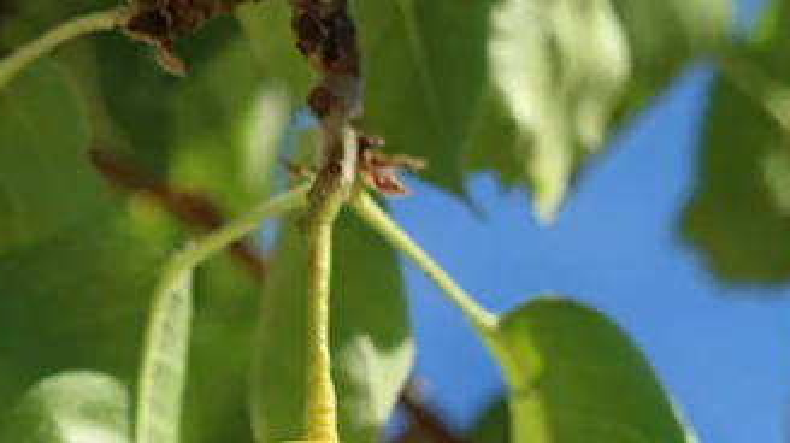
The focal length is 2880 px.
What distance separates the fruit stem seen at <321, 297> from the camera? (in metres) Reply in plain English.
Maybe 0.36 m.

Depth of the leaf stem seen at <427, 266> from the viewer? (in metres) Reply in plain English.
0.40 m or so.

How long is the fruit stem seen at <321, 297> from one end to the other? (in metres) Reply in plain English.
Around 0.04 m, longest side.

